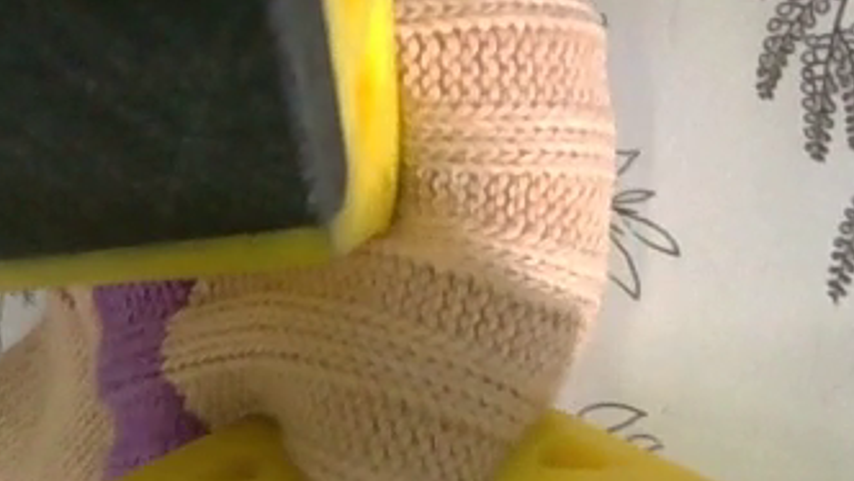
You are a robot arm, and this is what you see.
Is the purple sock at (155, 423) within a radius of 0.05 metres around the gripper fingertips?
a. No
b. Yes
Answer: b
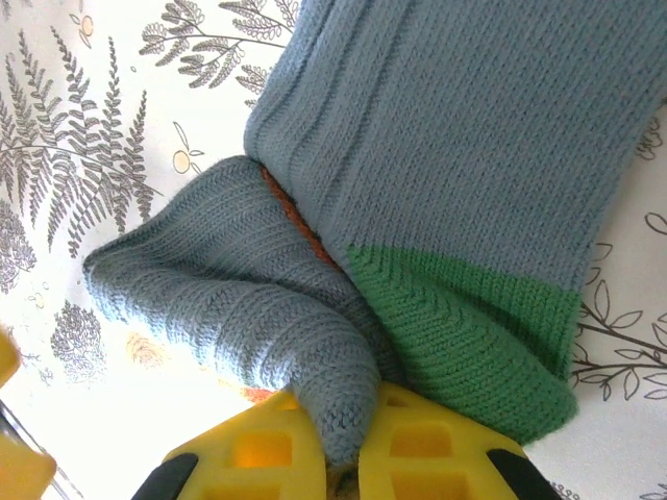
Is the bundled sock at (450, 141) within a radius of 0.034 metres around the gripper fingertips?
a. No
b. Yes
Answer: a
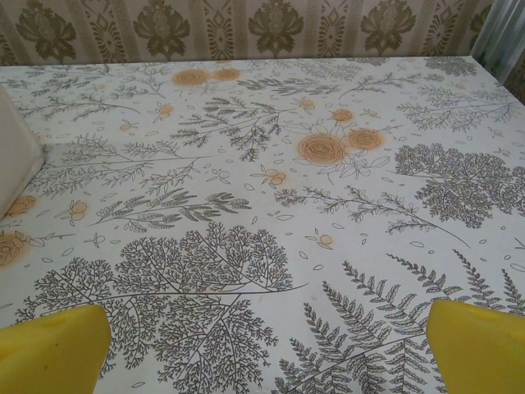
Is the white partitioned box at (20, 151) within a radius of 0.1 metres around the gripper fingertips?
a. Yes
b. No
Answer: b
